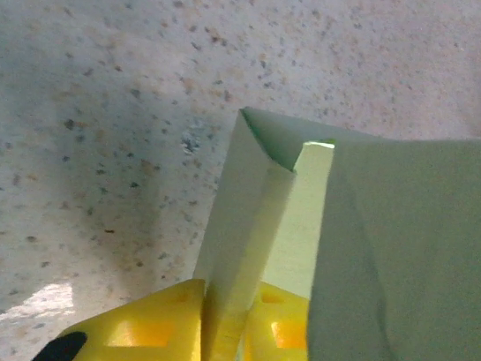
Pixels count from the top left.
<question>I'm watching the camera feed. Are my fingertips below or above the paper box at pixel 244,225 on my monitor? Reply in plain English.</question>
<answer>In the photo, the fingertips are below the paper box at pixel 244,225.</answer>
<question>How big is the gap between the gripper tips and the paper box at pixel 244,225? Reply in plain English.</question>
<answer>I estimate 33 millimeters.</answer>
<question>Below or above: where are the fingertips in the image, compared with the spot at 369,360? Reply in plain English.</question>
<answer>The fingertips appear above the spot at 369,360 in the image.</answer>
